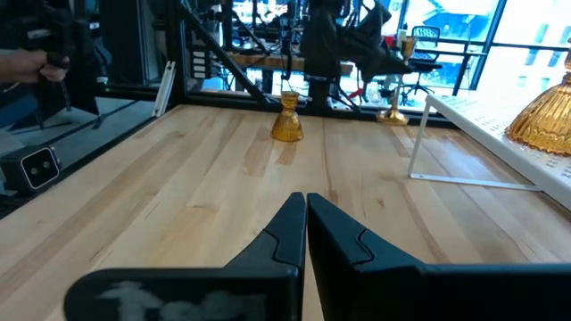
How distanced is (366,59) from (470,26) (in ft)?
11.062

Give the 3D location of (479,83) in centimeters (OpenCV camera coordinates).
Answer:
(222.6, -87.9, 327.1)

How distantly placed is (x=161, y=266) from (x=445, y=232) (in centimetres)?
32.8

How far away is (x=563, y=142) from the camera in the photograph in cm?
24.1

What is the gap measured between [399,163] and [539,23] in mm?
3809

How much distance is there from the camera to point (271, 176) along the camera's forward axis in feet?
1.486

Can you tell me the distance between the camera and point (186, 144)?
1.781ft

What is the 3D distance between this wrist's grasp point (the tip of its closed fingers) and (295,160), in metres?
0.398

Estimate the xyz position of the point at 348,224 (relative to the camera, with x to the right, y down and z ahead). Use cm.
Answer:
(1.7, 1.7, 7.8)

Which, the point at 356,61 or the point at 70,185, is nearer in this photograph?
the point at 70,185

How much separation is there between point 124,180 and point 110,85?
49.1cm

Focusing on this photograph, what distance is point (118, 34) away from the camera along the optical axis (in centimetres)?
82.9

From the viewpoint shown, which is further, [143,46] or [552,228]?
[143,46]

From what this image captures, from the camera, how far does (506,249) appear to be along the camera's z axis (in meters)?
0.334

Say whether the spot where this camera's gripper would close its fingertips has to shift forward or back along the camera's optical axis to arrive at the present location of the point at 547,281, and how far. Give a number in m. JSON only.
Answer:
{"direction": "back", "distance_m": 0.075}

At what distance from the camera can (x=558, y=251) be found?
0.338m

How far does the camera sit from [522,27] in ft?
9.981

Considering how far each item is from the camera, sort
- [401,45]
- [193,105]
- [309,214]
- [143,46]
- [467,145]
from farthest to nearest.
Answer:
[143,46] → [193,105] → [467,145] → [401,45] → [309,214]

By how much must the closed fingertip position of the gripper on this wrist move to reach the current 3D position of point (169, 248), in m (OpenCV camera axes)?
(-0.131, 0.074, 0.195)

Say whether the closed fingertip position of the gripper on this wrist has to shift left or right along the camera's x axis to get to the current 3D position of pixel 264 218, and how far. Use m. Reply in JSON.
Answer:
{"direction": "left", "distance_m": 0.035}

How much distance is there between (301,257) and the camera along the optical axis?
0.207ft

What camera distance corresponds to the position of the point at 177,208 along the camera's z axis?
366mm

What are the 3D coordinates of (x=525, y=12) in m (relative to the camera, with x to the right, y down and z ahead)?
(2.514, -1.540, 2.995)

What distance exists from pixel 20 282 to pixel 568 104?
0.504 metres

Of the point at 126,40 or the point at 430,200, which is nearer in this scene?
the point at 430,200

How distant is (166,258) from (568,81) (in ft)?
1.343

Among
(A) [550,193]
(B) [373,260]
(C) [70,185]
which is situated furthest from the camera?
(C) [70,185]
